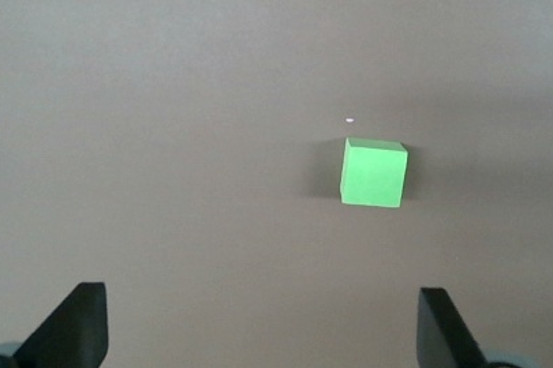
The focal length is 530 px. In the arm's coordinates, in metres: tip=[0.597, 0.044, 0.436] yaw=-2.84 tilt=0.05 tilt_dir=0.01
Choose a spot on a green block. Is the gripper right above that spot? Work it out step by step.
Green block: at (376, 164)
Going straight down, the gripper lands at: (307, 141)
Offset right in the picture ≈ 0.071 m
Offset up in the picture ≈ -0.017 m
Picture right, in the arm's axes = (cos(yaw), sin(yaw)) = (cos(-2.84), sin(-2.84)) = (-0.955, -0.297)
Picture up, in the arm's axes = (-sin(yaw), cos(yaw)) = (0.297, -0.955)
Move = offset right × picture right + offset up × picture up = 0.071 × (-0.955, -0.297) + (-0.017) × (0.297, -0.955) = (-0.073, -0.005) m
Goal = tip + move = (0.597, 0.044) + (-0.073, -0.005) = (0.524, 0.039) m
Length of the move = √((-0.073)² + (-0.005)²) = 0.073 m
Lined up (within 0.02 m)? 0.073 ≥ 0.02, so no
